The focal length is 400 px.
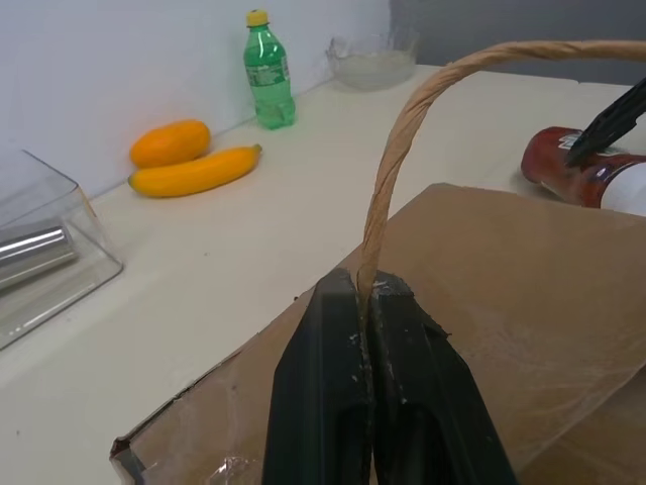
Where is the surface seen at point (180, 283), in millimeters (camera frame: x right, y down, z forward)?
(-130, 36, 365)

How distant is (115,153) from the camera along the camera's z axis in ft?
1.71

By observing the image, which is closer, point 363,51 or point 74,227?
point 74,227

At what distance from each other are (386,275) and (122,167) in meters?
0.54

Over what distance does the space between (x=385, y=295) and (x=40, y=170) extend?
0.53 m

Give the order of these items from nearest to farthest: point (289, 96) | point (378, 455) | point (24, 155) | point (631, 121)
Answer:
point (378, 455) → point (631, 121) → point (24, 155) → point (289, 96)

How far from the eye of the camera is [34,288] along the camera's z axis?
382mm

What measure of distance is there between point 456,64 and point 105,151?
53.7 centimetres

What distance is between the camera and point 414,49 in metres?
0.71

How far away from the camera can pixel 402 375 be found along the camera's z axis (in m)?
0.06

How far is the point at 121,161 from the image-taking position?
1.743ft

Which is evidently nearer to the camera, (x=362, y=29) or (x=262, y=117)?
(x=262, y=117)

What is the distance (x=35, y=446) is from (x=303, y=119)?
0.53 meters

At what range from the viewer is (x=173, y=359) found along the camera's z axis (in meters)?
0.30

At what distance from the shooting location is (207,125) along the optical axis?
2.002ft

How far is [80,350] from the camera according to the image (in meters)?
0.32

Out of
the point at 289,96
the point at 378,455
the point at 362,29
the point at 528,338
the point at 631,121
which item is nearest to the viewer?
the point at 378,455

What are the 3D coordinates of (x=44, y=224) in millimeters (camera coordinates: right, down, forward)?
(-267, -18, 380)

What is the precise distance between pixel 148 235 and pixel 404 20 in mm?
708

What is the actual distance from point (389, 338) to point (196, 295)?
308 mm

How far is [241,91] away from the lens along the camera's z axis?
0.64 metres

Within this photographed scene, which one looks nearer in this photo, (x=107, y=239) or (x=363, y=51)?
(x=107, y=239)

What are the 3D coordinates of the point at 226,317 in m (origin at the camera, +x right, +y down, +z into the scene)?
(-0.077, 0.060, 0.324)
